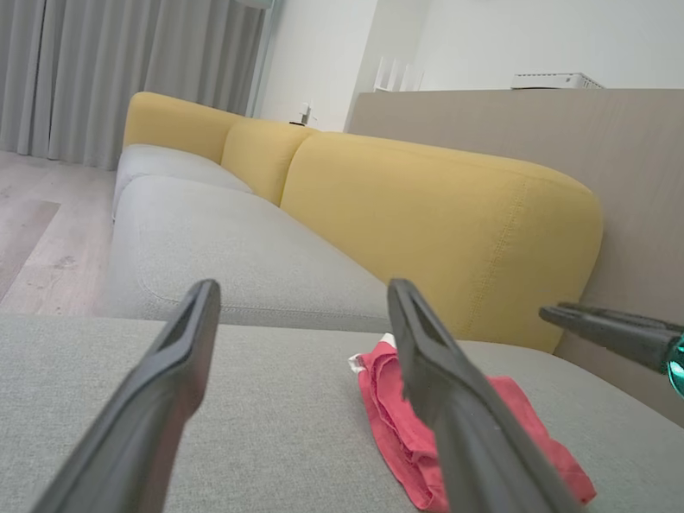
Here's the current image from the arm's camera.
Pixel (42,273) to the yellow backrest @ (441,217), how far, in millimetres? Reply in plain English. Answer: The distance of pixel (42,273) from the yellow backrest @ (441,217) is about 1240 millimetres.
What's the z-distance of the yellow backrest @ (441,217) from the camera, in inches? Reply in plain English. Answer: Looking through the camera, the yellow backrest @ (441,217) is about 36.6 inches away.
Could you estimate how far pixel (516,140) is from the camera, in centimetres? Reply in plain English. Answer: Pixel (516,140) sits 115.5 centimetres from the camera.
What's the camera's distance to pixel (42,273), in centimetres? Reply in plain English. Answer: Pixel (42,273) appears at a camera distance of 127.4 centimetres.
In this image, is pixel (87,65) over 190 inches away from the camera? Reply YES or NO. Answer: NO
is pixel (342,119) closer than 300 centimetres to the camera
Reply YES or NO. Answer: YES
